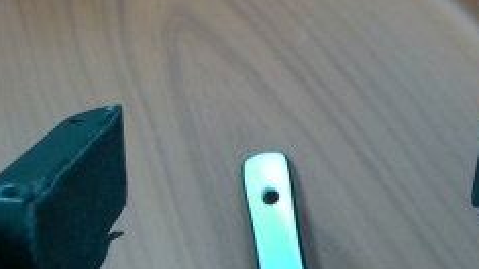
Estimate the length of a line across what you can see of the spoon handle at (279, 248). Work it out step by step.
Actual size: about 1.5 cm
Edge pixels: (255, 253), (299, 244)
Apparent size = sqrt((299 - 255)^2 + (253 - 244)^2) = 45 px
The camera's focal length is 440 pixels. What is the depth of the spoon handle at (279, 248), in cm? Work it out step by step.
Distance = focal length * actual size / apparent size = 440 * 1.5 / 45 = 14.7 cm
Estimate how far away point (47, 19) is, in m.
0.221
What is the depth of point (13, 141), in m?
0.185
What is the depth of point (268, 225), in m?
0.149
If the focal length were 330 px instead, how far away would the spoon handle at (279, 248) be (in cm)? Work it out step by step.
Distance = focal length * actual size / apparent size = 330 * 1.5 / 45 = 11.0 cm
